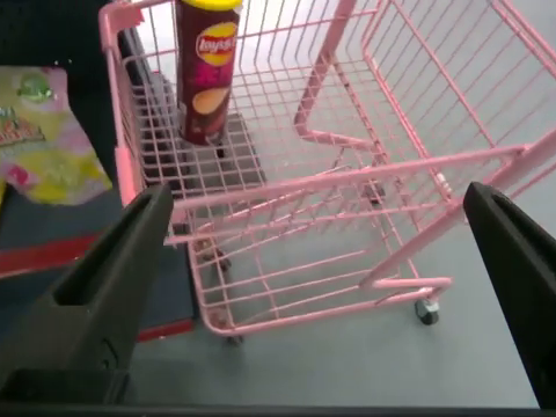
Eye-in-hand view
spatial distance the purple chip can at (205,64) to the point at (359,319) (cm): 82.8
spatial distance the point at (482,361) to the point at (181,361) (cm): 79.2
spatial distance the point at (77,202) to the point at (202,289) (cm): 46.5
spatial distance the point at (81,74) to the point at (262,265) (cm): 61.3
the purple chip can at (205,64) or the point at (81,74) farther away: point at (81,74)
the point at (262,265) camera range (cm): 103.3
